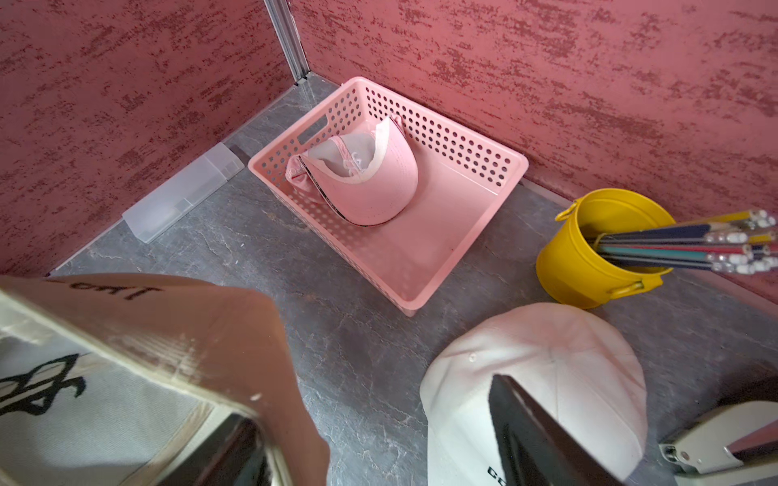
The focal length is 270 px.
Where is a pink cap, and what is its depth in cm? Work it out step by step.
Position in the image: (379, 185)
Edge pixels: (323, 197), (412, 151)
Apparent size = √((412 − 323)² + (197 − 151)²) = 100 px
True size ≈ 15.9 cm
Distance from the camera = focal length × true size ÷ apparent size = 270 × 15.9 ÷ 100 = 42.9 cm
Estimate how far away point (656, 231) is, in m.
0.245
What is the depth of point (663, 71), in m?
0.273
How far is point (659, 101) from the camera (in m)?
0.290
